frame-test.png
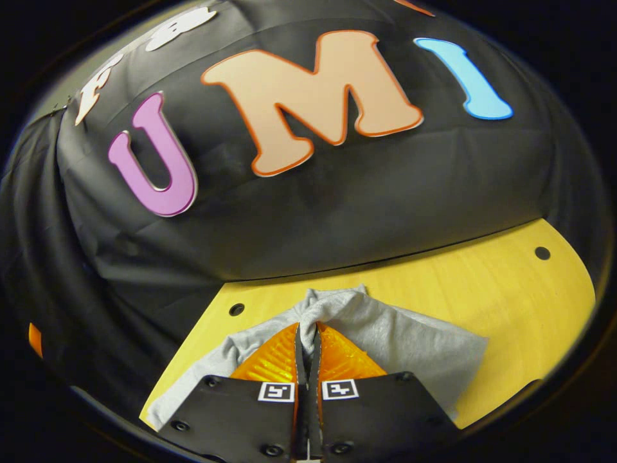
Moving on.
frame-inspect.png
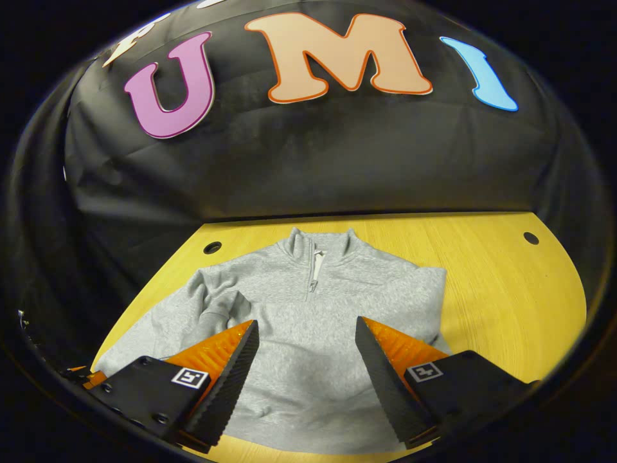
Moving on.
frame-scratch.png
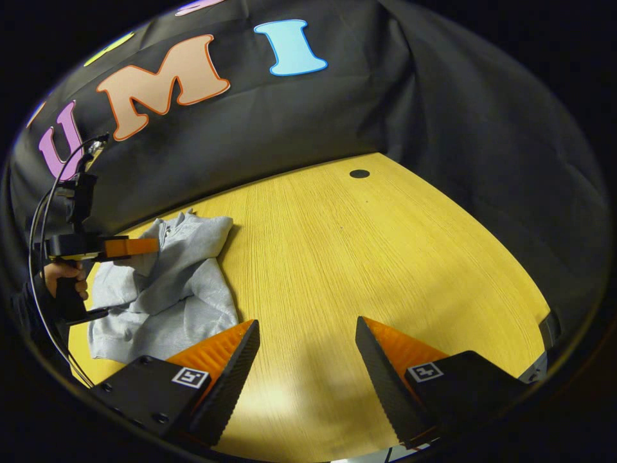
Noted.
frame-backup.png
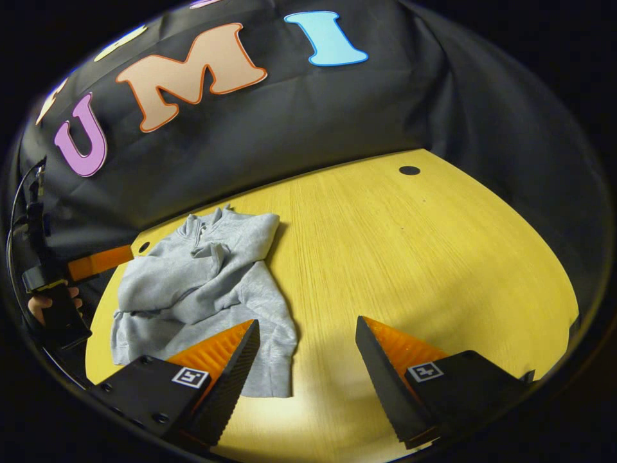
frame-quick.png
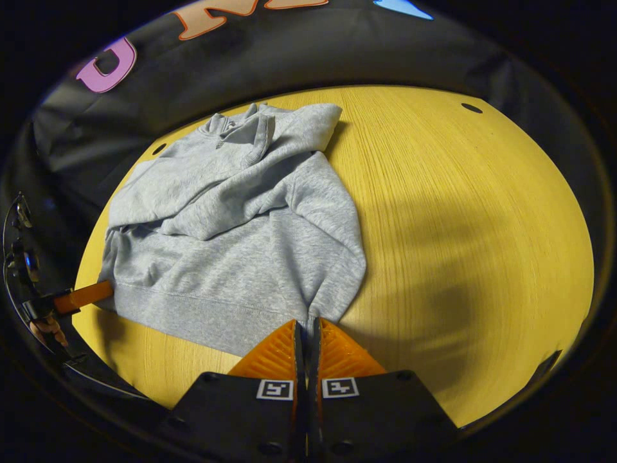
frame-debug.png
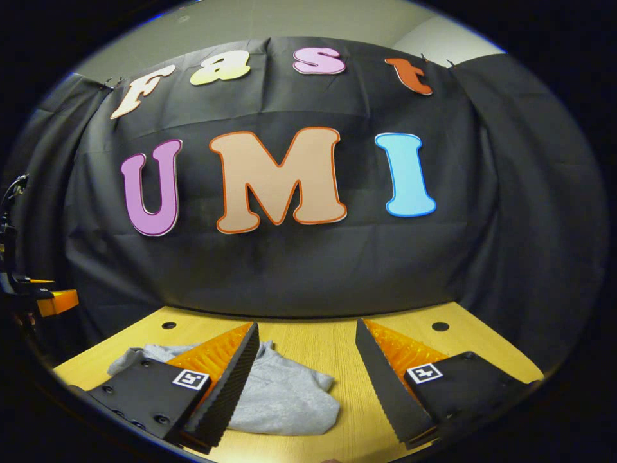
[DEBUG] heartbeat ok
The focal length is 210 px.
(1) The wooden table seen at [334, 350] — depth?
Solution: 43.0 centimeters
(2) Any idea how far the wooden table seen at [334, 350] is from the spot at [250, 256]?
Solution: 35.5 centimeters
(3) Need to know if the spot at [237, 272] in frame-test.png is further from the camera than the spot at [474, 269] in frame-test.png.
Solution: Yes
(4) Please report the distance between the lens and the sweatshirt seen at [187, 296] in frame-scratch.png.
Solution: 28.5 centimeters
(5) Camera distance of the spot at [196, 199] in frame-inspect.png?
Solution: 51.6 centimeters
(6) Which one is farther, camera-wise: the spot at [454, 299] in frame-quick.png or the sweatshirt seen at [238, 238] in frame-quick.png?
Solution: The sweatshirt seen at [238, 238] in frame-quick.png
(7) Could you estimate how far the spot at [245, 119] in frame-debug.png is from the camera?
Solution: 51.8 centimeters
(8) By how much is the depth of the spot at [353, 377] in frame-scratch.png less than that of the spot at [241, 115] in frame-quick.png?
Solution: 19.2 centimeters
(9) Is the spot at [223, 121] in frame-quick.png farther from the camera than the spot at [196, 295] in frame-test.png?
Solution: No
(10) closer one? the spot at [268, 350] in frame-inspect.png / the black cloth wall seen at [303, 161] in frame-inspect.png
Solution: The spot at [268, 350] in frame-inspect.png
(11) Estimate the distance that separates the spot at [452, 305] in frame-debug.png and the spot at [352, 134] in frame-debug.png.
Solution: 71.6 centimeters
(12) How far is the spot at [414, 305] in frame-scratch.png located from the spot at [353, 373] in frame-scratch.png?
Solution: 12.1 centimeters
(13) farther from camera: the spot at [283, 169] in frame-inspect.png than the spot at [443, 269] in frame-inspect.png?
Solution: Yes
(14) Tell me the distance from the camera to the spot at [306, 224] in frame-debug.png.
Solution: 53.8 centimeters
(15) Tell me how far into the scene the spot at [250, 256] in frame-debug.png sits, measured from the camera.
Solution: 53.4 centimeters
